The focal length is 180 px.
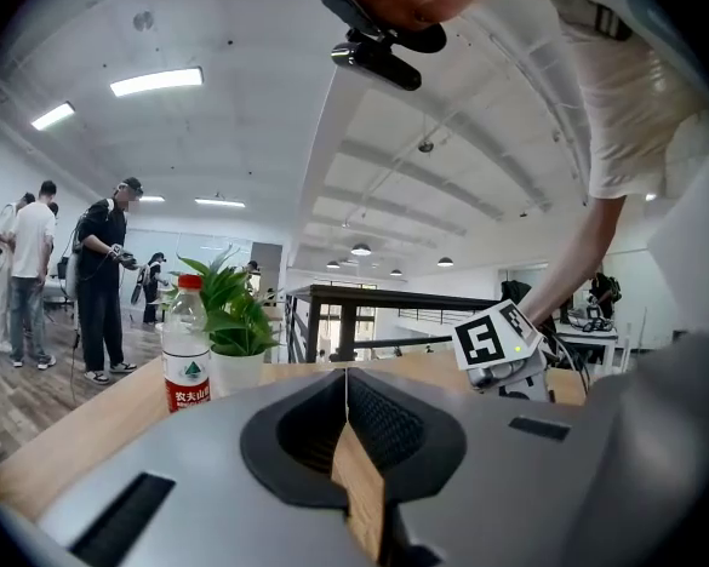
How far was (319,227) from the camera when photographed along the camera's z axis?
585.1 centimetres

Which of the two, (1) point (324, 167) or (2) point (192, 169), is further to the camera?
(2) point (192, 169)

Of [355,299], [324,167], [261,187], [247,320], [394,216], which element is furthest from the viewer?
[394,216]

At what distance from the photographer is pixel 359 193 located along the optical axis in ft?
14.144

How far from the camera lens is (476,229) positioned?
530.2 centimetres

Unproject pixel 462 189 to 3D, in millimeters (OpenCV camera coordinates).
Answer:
(2529, -2177, 3662)

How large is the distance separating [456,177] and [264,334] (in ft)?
14.611

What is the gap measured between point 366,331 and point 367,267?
10.240 feet

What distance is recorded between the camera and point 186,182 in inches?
128.20

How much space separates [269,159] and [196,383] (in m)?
4.146

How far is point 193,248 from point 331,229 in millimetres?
4216

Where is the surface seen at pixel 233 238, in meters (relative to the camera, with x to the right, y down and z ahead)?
(-3.224, -1.217, 4.240)

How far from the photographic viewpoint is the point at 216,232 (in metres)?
4.018

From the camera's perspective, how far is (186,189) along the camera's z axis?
3.521 m

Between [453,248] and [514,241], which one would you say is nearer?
[514,241]

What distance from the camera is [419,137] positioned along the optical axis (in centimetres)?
244.4

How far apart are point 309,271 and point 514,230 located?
7.135m

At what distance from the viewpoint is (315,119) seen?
7.143ft

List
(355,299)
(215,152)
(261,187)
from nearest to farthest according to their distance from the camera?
(355,299)
(215,152)
(261,187)

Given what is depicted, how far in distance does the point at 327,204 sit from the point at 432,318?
5891 mm

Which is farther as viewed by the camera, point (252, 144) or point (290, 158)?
point (290, 158)

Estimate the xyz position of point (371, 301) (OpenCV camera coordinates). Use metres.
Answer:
(0.075, 0.077, 0.797)

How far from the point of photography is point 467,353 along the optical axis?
24.2 cm
